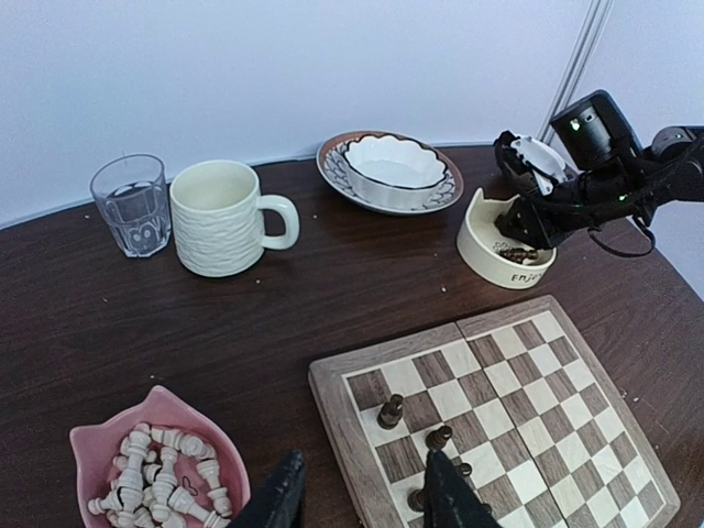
- the board @ (551, 440) forward separation from the fingertips along the gripper's axis (cm): 12.6
- fingertips → the pink bowl @ (94, 442) (cm): 22.4
- lateral correction for the board @ (551, 440) (cm; use signs: + is left): -16.2
